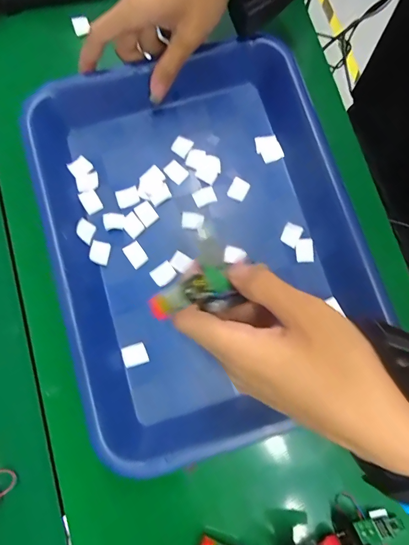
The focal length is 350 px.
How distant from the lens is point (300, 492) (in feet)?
1.026

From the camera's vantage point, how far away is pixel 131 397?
305mm

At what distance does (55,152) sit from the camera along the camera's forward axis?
33.7 cm

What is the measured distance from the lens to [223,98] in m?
0.346

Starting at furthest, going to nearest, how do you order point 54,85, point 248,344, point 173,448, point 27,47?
point 27,47 → point 54,85 → point 173,448 → point 248,344

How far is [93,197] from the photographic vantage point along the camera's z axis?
1.077 feet

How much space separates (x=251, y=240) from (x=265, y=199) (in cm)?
4.0

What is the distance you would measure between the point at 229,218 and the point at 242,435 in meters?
0.182

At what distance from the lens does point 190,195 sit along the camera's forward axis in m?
0.329

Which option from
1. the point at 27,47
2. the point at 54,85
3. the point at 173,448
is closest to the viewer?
the point at 173,448

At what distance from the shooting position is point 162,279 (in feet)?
1.028

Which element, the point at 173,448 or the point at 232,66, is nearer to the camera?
the point at 173,448

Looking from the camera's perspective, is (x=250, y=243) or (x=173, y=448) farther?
(x=250, y=243)

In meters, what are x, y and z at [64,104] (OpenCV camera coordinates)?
(-0.129, -0.154, 0.324)

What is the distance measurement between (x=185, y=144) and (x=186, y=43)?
8.1 cm

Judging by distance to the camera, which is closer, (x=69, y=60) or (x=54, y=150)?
(x=54, y=150)

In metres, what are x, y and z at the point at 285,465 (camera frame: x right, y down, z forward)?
(0.075, 0.180, 0.328)

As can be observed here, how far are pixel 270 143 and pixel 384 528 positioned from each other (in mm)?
337

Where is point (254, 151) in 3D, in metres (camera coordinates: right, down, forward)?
(0.048, -0.117, 0.340)

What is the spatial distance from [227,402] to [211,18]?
31.4cm

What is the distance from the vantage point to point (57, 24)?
37.5 cm

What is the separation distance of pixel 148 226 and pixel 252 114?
0.150 metres

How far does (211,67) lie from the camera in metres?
0.334
